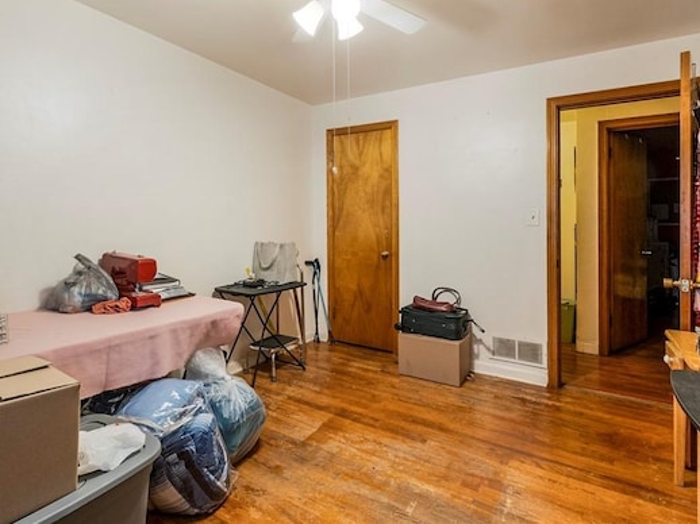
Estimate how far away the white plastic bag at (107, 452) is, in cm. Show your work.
Endpoints: (77, 453), (145, 441)
Real size ≈ 21.7 cm
Size in pixels = √((145 − 77)² + (453 − 441)²) = 69 px
Focal length ≈ 410 px
Distance = focal length × real size / size in pixels = 410 × 21.7 / 69 = 128.9 cm
